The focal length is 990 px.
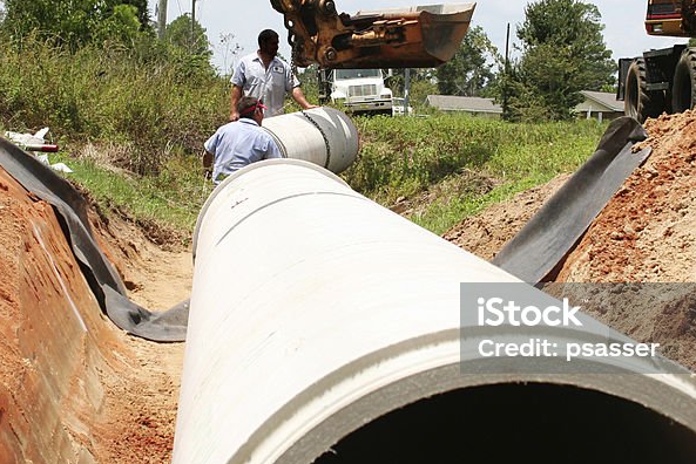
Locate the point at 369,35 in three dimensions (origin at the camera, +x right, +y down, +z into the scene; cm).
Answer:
(27, -249, 1252)

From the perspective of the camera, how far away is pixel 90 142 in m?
15.2

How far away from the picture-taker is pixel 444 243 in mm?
3639

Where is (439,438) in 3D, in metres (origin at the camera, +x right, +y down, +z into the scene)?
(0.37, 0.83, 4.03)

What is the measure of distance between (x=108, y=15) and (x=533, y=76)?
3051cm

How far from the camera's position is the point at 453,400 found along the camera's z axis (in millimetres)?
3969

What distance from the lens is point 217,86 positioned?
64.5ft

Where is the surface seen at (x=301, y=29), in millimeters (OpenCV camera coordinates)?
(-593, -2552, 12442)

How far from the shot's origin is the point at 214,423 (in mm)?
2494

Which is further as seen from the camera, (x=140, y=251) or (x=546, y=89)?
(x=546, y=89)

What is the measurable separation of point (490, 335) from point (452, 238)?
819 cm

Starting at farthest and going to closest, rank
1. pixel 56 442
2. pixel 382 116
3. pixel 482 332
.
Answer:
pixel 382 116 > pixel 56 442 > pixel 482 332

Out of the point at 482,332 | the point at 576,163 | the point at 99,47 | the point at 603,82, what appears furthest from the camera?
the point at 603,82

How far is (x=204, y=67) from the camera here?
72.2 feet

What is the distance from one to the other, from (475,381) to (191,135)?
51.3 feet

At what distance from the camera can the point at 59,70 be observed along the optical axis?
49.9ft

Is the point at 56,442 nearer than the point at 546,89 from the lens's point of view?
Yes

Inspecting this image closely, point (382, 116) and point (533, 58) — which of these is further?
point (533, 58)

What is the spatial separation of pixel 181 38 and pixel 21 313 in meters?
28.5

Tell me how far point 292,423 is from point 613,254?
4.99 metres

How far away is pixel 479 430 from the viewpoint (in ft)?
12.9

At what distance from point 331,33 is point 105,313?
18.8ft

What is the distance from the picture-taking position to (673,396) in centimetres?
209
